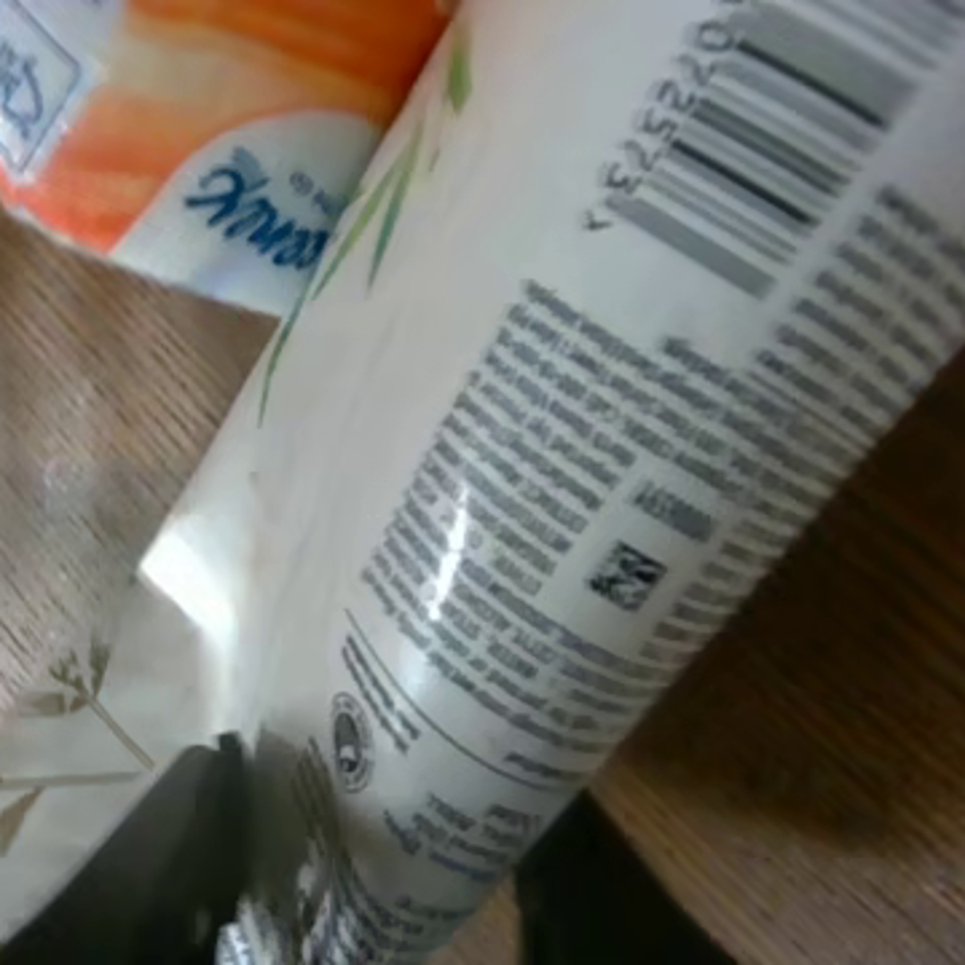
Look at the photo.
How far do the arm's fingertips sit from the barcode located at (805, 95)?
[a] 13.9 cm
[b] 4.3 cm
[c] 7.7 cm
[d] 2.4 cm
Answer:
[c]
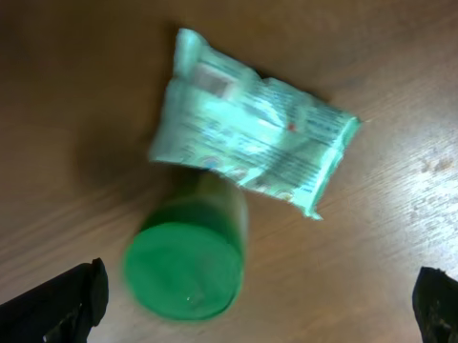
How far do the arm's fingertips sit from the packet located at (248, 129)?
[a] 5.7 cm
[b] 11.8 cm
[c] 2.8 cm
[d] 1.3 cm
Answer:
[b]
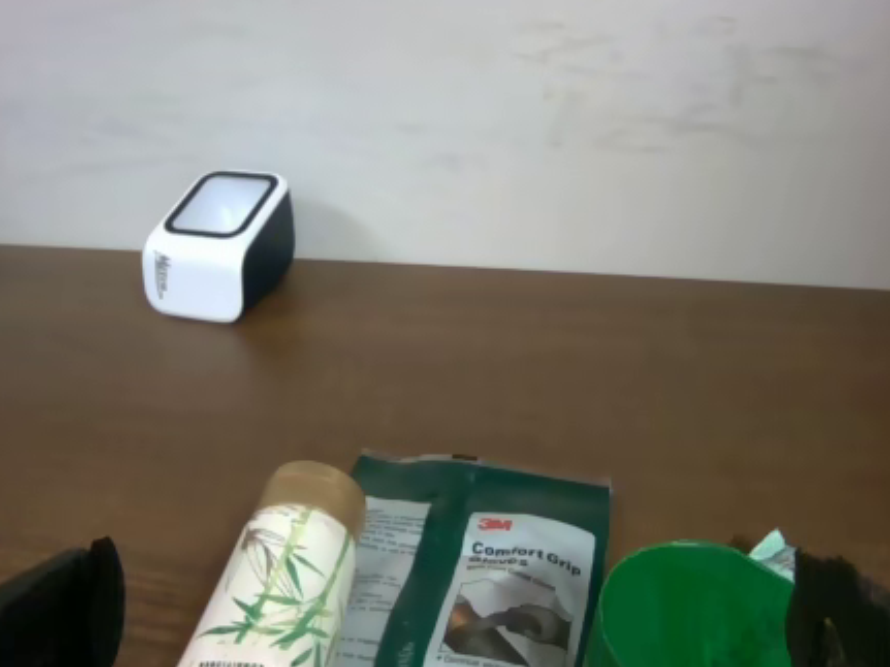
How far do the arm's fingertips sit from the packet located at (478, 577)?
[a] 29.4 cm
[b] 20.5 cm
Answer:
[b]
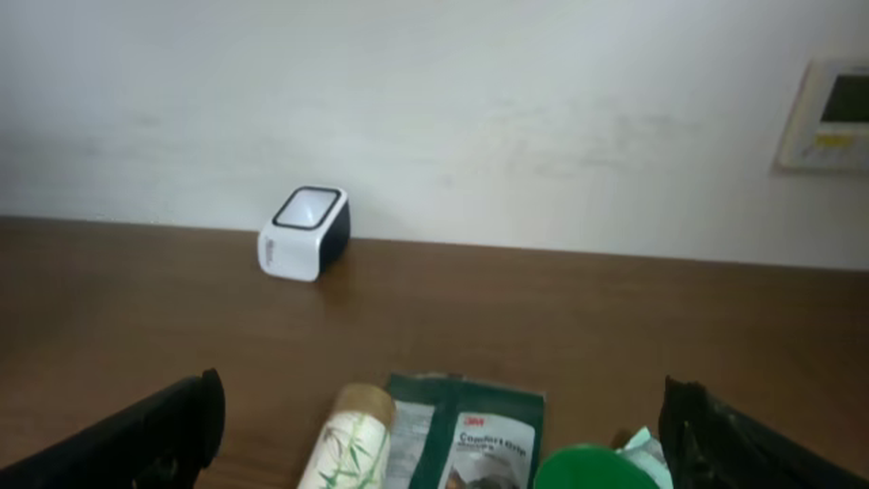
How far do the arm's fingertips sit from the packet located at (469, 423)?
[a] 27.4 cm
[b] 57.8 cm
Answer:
[a]
